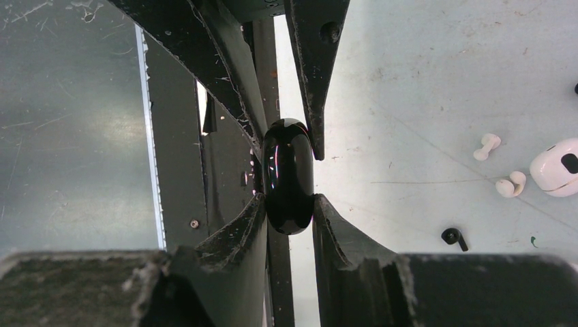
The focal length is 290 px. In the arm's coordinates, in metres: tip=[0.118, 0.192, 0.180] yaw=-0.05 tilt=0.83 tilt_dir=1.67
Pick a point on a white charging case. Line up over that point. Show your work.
White charging case: at (555, 163)
Going straight down, the gripper lands at: (289, 199)
Offset right in the picture ≈ 0.218 m
Offset up in the picture ≈ 0.009 m
Picture right, in the arm's axes = (cos(yaw), sin(yaw)) = (cos(-0.05), sin(-0.05)) = (0.999, -0.050)
Picture up, in the arm's axes = (-sin(yaw), cos(yaw)) = (0.050, 0.999)
Move = offset right × picture right + offset up × picture up = 0.218 × (0.999, -0.050) + 0.009 × (0.050, 0.999) = (0.218, -0.002) m
Goal = tip + move = (0.118, 0.192) + (0.218, -0.002) = (0.336, 0.190) m
Length of the move = √(0.218² + (-0.002)²) = 0.218 m
Already lined up (within 0.02 m)? 0.218 ≥ 0.02, so no
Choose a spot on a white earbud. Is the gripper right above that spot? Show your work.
White earbud: at (508, 191)
Going straight down, the gripper lands at: (289, 199)
Offset right in the picture ≈ 0.185 m
Offset up in the picture ≈ -0.019 m (measured in the arm's xy plane; from this camera angle, the point appears above the landing spot)
Picture right, in the arm's axes = (cos(yaw), sin(yaw)) = (cos(-0.05), sin(-0.05)) = (0.999, -0.050)
Picture up, in the arm's axes = (-sin(yaw), cos(yaw)) = (0.050, 0.999)
Move = offset right × picture right + offset up × picture up = 0.185 × (0.999, -0.050) + (-0.019) × (0.050, 0.999) = (0.184, -0.028) m
Goal = tip + move = (0.118, 0.192) + (0.184, -0.028) = (0.302, 0.164) m
Length of the move = √(0.184² + (-0.028)²) = 0.186 m
Lined up (within 0.02 m)? 0.186 ≥ 0.02, so no
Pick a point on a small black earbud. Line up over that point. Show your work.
Small black earbud: at (450, 235)
Going straight down, the gripper lands at: (289, 199)
Offset right in the picture ≈ 0.136 m
Offset up in the picture ≈ -0.066 m
Picture right, in the arm's axes = (cos(yaw), sin(yaw)) = (cos(-0.05), sin(-0.05)) = (0.999, -0.050)
Picture up, in the arm's axes = (-sin(yaw), cos(yaw)) = (0.050, 0.999)
Move = offset right × picture right + offset up × picture up = 0.136 × (0.999, -0.050) + (-0.066) × (0.050, 0.999) = (0.133, -0.073) m
Goal = tip + move = (0.118, 0.192) + (0.133, -0.073) = (0.251, 0.119) m
Length of the move = √(0.133² + (-0.073)²) = 0.152 m
Already lined up (within 0.02 m)? 0.152 ≥ 0.02, so no
